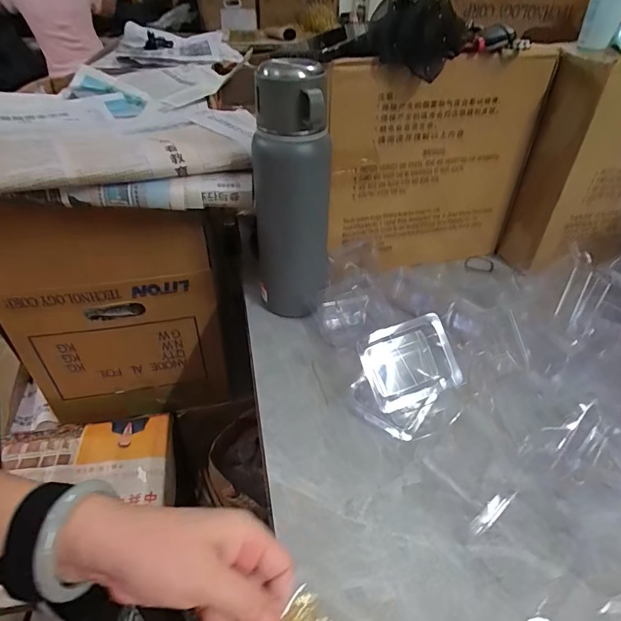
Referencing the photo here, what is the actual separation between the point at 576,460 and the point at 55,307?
679 millimetres

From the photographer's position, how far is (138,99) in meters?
0.813

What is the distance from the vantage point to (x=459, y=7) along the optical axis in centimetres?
64.1

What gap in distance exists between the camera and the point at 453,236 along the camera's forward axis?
61.0 centimetres

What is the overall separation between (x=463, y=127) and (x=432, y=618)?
504 mm

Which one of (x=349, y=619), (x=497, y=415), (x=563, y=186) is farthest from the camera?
(x=563, y=186)

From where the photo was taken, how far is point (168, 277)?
62.5 cm

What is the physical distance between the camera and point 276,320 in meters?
0.520

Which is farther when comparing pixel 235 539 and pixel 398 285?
pixel 398 285

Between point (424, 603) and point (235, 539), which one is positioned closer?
point (235, 539)

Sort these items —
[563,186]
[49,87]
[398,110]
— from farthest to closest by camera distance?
1. [49,87]
2. [563,186]
3. [398,110]

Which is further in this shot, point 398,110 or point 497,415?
point 398,110

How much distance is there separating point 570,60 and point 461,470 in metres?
0.475

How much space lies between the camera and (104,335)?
0.669 metres

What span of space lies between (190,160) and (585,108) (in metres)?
0.454

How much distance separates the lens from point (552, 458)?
1.229ft

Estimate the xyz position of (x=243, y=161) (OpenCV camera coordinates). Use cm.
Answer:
(-7.6, -16.8, 47.0)

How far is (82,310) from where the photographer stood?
63.3cm

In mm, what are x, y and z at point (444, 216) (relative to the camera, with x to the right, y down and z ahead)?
(189, -133, 586)

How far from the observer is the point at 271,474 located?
365mm

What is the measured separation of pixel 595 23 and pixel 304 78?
369 mm

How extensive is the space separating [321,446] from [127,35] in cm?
155.2

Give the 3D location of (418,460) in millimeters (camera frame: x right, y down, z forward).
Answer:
(97, 134, 373)
